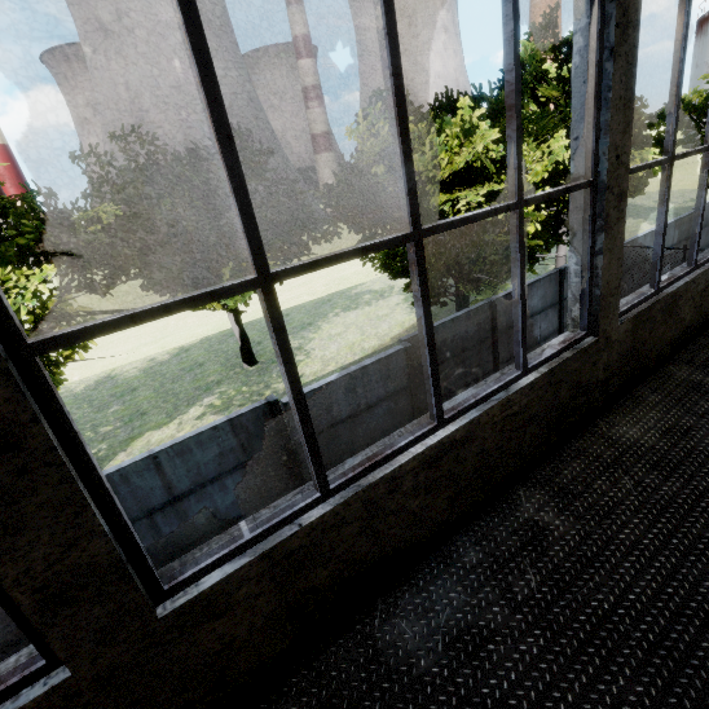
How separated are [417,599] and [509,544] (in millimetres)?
782

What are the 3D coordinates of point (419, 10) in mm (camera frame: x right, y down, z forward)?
(12346, -64221, 77077)

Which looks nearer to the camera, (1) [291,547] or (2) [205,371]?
(1) [291,547]

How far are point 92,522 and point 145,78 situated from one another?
72.2m

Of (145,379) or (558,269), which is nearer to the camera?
(558,269)

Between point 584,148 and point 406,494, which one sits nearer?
point 406,494

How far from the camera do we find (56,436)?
163 cm

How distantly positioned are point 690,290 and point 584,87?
114 inches

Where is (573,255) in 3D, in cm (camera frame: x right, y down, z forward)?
(192, -86, 351)

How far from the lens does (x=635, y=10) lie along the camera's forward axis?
278cm

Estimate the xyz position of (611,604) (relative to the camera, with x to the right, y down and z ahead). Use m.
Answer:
(1.56, 1.52, 2.41)

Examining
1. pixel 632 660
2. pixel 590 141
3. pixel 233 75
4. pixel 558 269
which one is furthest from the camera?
pixel 233 75

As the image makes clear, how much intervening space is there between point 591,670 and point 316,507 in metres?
1.71

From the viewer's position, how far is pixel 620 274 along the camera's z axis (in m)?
3.54

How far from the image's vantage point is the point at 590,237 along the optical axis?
10.7 ft

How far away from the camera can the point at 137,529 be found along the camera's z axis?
6.64 m

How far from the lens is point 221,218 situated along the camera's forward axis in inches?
628

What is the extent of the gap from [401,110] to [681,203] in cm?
4450

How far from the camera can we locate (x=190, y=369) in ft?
66.1

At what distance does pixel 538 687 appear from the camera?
213 cm

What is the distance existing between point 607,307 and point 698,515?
1746mm

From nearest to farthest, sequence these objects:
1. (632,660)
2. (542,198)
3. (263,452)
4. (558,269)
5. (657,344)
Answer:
(632,660)
(542,198)
(657,344)
(263,452)
(558,269)

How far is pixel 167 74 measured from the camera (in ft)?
188
